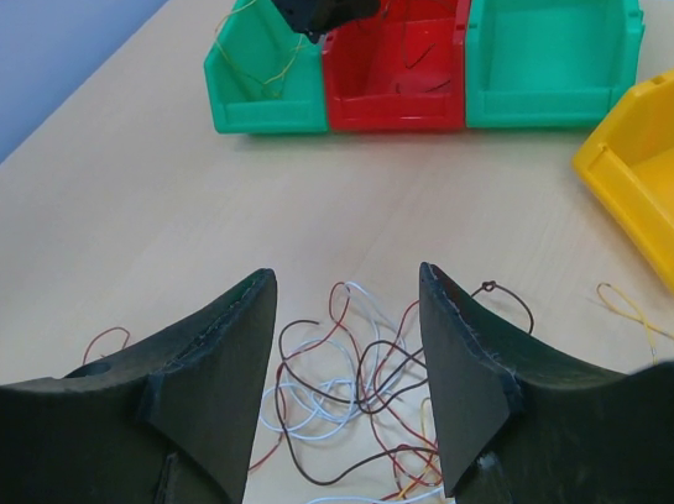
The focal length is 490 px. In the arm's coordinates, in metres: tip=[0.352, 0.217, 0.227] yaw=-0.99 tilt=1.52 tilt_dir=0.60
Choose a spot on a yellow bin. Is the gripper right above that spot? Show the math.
Yellow bin: at (667, 162)
Spot straight below the gripper: (443, 431)
Offset right in the picture ≈ 0.183 m
Offset up in the picture ≈ 0.167 m
Picture right, in the arm's axes = (cos(yaw), sin(yaw)) = (cos(-0.99), sin(-0.99)) = (0.549, -0.836)
Picture up, in the arm's axes = (-sin(yaw), cos(yaw)) = (0.836, 0.549)
Move = offset right × picture right + offset up × picture up = 0.183 × (0.549, -0.836) + 0.167 × (0.836, 0.549) = (0.240, -0.061) m
New position = tip + move = (0.352, 0.217) + (0.240, -0.061) = (0.592, 0.156) m
Distance to move = √(0.240² + (-0.061)²) = 0.248 m
Lined up (within 0.02 m)? 0.248 ≥ 0.02, so no
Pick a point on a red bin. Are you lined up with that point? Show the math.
Red bin: at (395, 63)
Spot straight below the gripper: (443, 431)
Offset right in the picture ≈ -0.010 m
Offset up in the picture ≈ 0.342 m
Picture right, in the arm's axes = (cos(yaw), sin(yaw)) = (cos(-0.99), sin(-0.99)) = (0.549, -0.836)
Picture up, in the arm's axes = (-sin(yaw), cos(yaw)) = (0.836, 0.549)
Move = offset right × picture right + offset up × picture up = -0.010 × (0.549, -0.836) + 0.342 × (0.836, 0.549) = (0.280, 0.196) m
New position = tip + move = (0.352, 0.217) + (0.280, 0.196) = (0.632, 0.413) m
Distance to move = √(0.280² + 0.196²) = 0.342 m
Lined up (within 0.02 m)? 0.342 ≥ 0.02, so no
